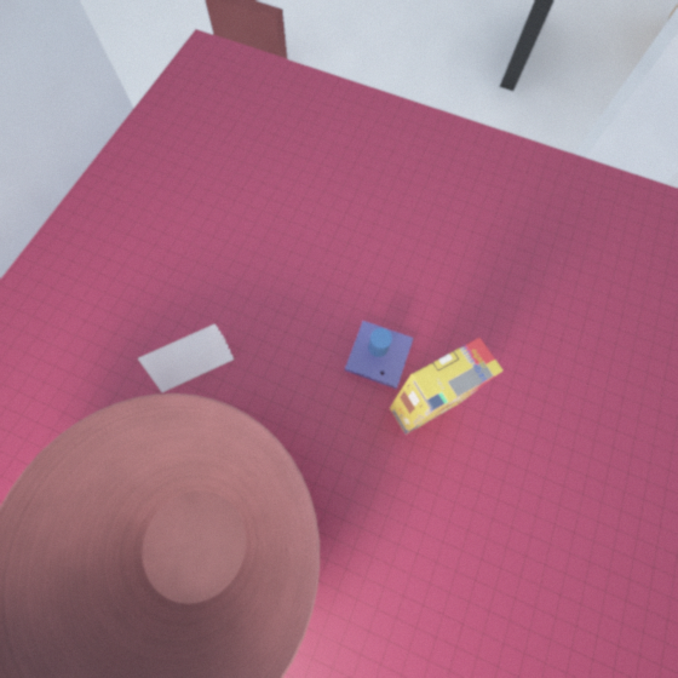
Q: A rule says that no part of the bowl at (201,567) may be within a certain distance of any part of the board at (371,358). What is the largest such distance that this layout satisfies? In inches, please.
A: around 6 in
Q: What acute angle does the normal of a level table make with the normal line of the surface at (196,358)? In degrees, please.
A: around 56°
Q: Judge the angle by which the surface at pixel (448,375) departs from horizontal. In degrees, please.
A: around 0°
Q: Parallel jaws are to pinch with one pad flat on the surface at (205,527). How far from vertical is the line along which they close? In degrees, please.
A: around 0°
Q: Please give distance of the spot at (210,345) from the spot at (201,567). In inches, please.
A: around 9 in
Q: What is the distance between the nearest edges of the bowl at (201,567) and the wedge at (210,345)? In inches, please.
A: around 3 in
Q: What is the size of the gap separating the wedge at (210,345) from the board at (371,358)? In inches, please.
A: around 5 in
